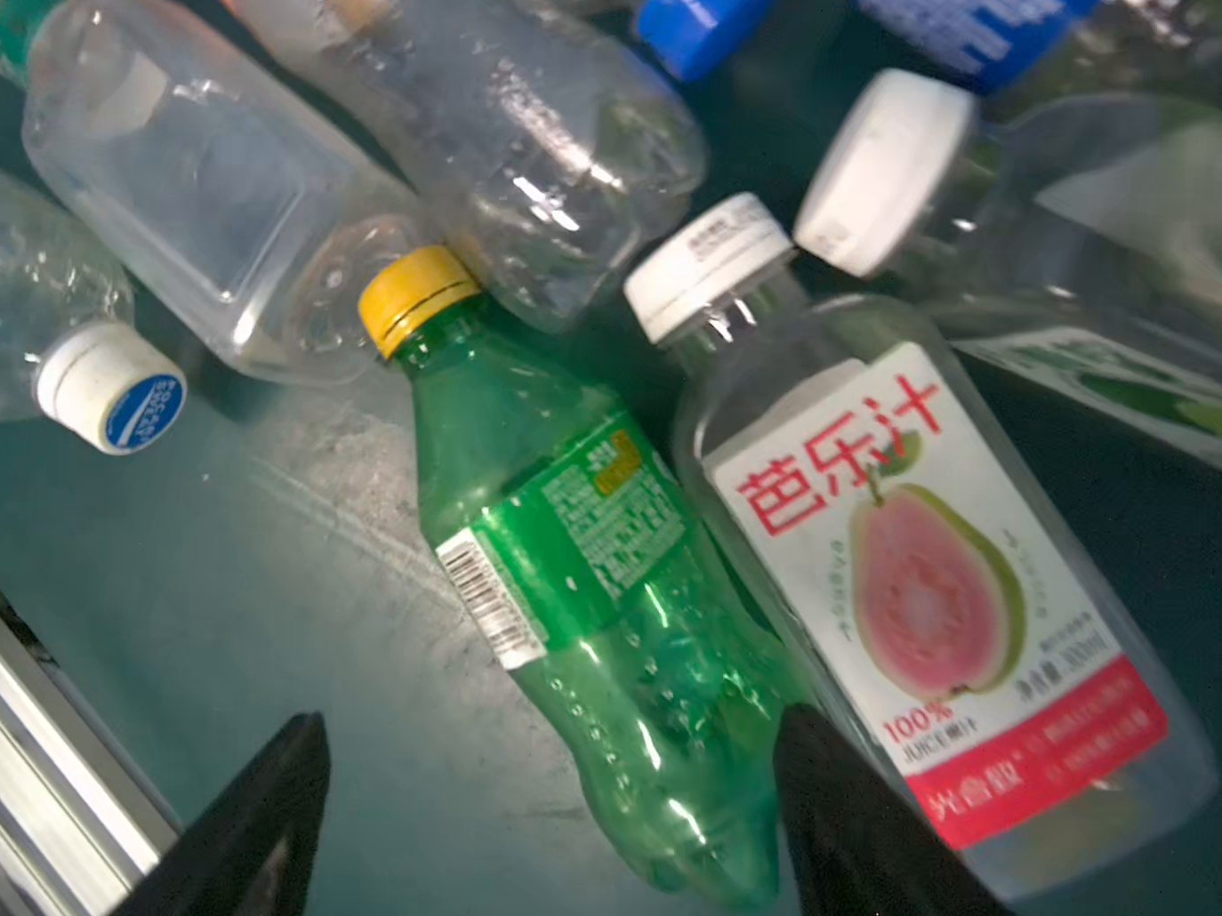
Planning a pinch grasp on the green bottle at 600,574: how wide is it?
5.5 cm
What distance is the green bottle at 600,574 from the camera at?
13.0 cm
How far is the green bottle at 600,574 from the guava-label bottle at 905,574?
6.7 cm
Let me know the depth of the guava-label bottle at 905,574.
13.1 cm
